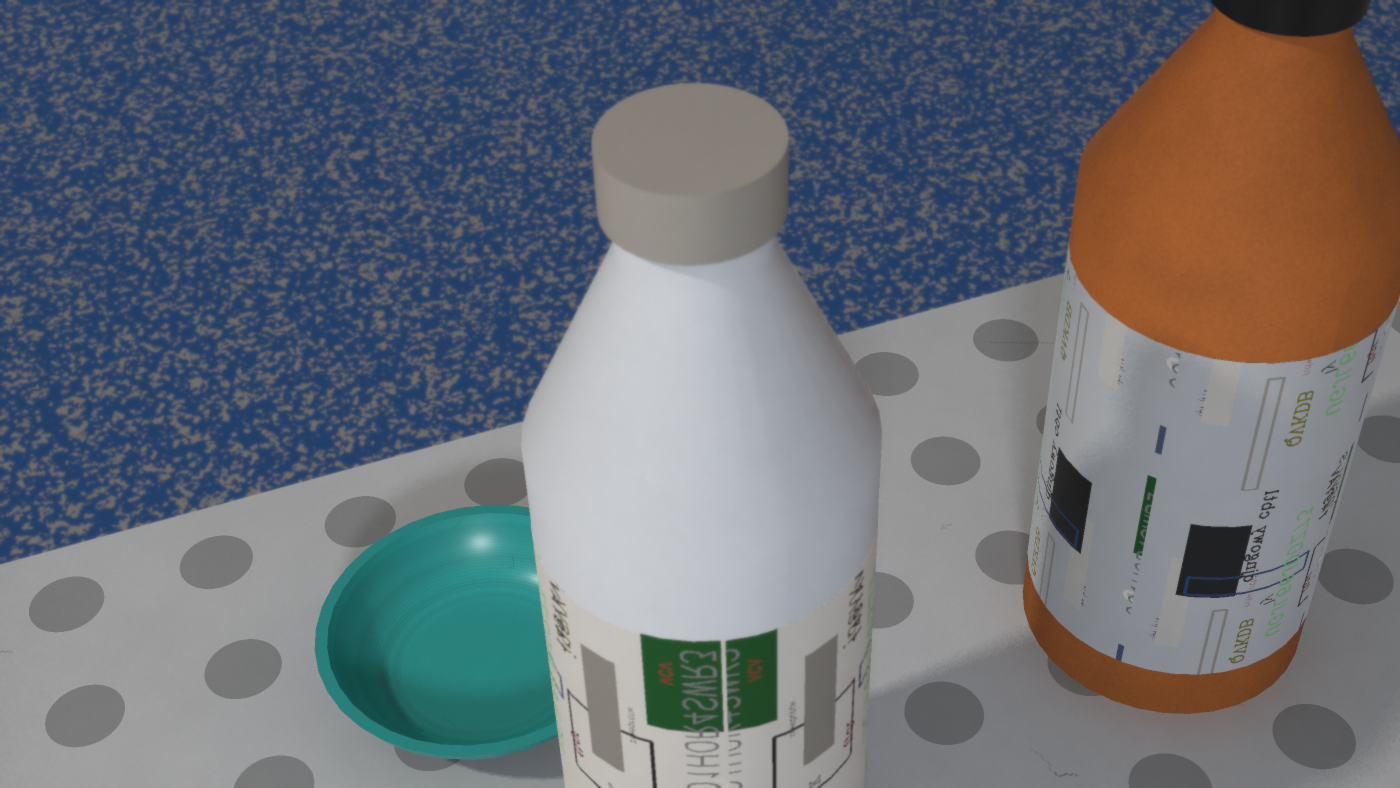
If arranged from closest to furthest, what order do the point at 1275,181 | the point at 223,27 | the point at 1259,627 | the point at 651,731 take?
1. the point at 651,731
2. the point at 1275,181
3. the point at 1259,627
4. the point at 223,27

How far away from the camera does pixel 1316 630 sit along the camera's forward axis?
1.525 ft

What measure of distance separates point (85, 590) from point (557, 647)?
0.657 feet

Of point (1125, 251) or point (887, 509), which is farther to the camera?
point (887, 509)

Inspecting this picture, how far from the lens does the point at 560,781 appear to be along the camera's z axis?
1.436ft

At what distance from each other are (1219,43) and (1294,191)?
32 mm

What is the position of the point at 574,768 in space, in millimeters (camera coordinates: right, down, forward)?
(-24, 73, 362)

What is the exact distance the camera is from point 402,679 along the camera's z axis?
0.46 metres

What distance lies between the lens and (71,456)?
1781mm

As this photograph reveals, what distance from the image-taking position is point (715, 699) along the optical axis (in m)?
0.32

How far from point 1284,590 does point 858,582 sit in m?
0.14

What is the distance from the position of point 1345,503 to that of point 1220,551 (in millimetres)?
106

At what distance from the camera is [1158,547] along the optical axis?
1.351 feet

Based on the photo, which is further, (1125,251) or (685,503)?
(1125,251)

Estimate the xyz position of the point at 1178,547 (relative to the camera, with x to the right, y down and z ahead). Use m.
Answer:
(0.106, 0.034, 0.409)

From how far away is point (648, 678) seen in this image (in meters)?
0.32

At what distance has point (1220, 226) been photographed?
0.36m
